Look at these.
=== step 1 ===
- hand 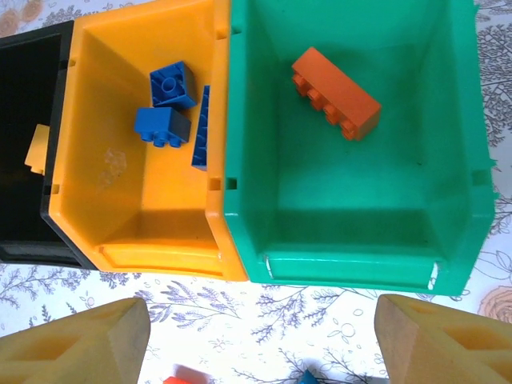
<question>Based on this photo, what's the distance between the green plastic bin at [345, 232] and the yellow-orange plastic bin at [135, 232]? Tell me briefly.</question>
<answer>17 centimeters or so.</answer>
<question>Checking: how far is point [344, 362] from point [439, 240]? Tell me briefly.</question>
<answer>That's roughly 10 centimeters.</answer>
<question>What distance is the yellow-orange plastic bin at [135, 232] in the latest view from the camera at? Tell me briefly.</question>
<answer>It's 26 centimeters away.</answer>
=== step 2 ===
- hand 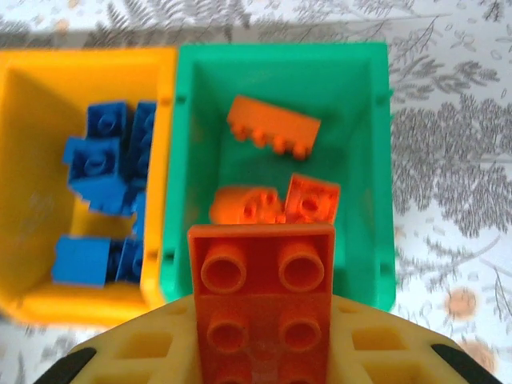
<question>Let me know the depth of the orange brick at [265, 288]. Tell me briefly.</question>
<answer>About 7 centimeters.</answer>
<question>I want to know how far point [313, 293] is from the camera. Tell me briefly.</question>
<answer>I'd estimate 7 centimeters.</answer>
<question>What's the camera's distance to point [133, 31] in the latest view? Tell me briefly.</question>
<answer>It's roughly 28 centimeters from the lens.</answer>
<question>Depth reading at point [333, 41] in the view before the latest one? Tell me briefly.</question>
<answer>I'd say 22 centimeters.</answer>
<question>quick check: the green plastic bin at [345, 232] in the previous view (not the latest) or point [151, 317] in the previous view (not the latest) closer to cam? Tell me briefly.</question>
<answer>The green plastic bin at [345, 232] in the previous view (not the latest), it seems.</answer>
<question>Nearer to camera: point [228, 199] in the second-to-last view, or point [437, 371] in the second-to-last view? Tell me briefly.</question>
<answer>Point [437, 371] in the second-to-last view is nearer.</answer>
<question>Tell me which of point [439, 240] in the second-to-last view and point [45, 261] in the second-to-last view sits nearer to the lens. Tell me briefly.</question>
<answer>It looks like point [439, 240] in the second-to-last view is nearer.</answer>
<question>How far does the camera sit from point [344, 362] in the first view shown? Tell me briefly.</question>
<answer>About 21 centimeters from the camera.</answer>
